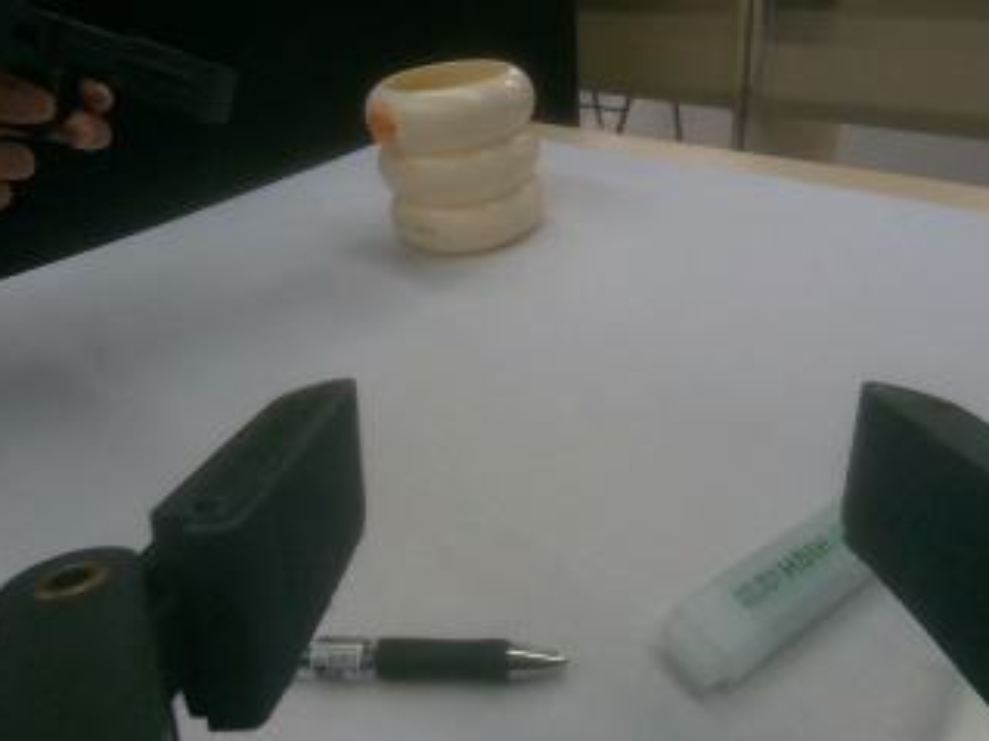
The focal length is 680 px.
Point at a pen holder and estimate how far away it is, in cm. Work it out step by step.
Pixel: (447, 113)
Opposite edges: (383, 175), (534, 138)
Size in pixels = √((534 − 383)² + (175 − 138)²) = 155 px
Actual size ≈ 9.4 cm
Depth = focal length × actual size ÷ size in pixels = 680 × 9.4 ÷ 155 = 41.2 cm
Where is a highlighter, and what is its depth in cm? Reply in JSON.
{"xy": [733, 624], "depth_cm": 18.1}
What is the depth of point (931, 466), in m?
0.081
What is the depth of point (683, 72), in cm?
180.9
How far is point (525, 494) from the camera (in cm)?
25.1
